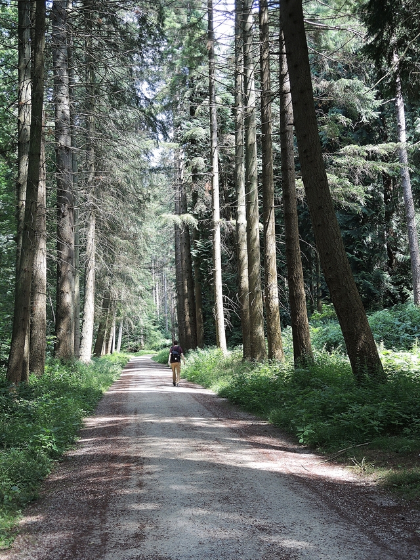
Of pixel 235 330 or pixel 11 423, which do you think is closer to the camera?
pixel 11 423

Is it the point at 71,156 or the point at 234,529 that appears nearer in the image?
the point at 234,529

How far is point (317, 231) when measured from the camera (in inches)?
316

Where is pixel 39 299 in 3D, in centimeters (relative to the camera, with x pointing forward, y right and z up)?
(1260, -490, -55)

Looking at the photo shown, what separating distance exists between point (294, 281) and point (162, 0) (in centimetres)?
860

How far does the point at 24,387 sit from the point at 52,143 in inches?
287

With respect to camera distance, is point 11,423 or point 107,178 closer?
point 11,423

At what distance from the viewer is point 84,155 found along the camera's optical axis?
18656mm

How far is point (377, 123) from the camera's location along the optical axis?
22609 millimetres

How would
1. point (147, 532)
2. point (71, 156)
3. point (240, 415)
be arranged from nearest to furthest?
point (147, 532), point (240, 415), point (71, 156)

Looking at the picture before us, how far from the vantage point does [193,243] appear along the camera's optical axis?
27250 mm

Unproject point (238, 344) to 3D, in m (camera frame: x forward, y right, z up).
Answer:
(25.73, 1.67, -3.77)

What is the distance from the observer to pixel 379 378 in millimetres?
7562

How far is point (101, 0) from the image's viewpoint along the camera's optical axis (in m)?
11.4

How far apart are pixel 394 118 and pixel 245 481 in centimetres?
2105

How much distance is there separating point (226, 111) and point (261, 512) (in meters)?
19.7

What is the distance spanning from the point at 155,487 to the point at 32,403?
480 centimetres

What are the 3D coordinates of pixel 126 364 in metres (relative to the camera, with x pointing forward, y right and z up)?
(36.78, -7.01, -7.03)

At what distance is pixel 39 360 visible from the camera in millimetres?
12398

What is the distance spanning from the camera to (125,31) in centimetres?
1153

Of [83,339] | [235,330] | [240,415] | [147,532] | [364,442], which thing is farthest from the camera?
[235,330]

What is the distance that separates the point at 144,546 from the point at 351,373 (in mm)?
6489

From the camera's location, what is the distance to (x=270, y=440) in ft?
23.5
